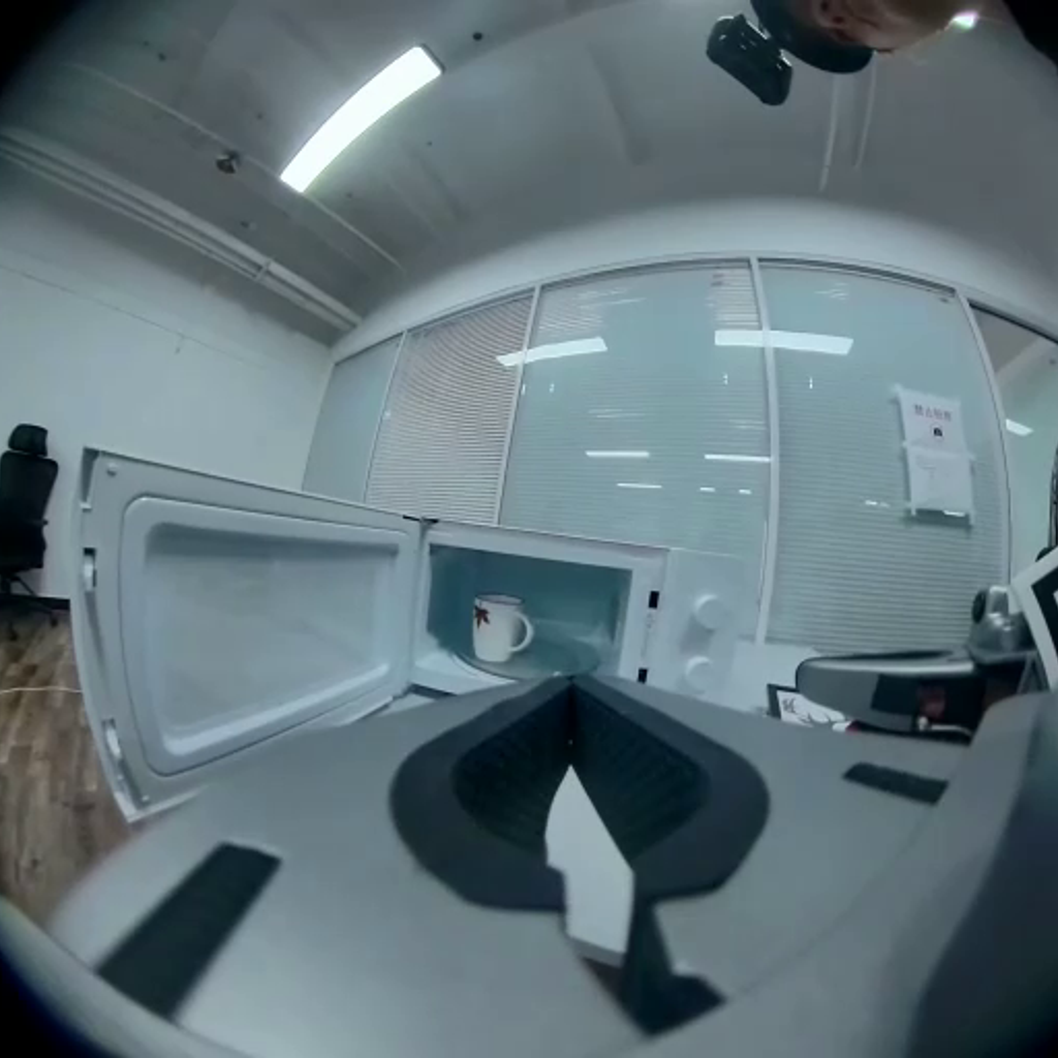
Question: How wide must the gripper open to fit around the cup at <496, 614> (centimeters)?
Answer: 8.9 cm

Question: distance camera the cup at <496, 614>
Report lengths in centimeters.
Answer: 43.7 cm

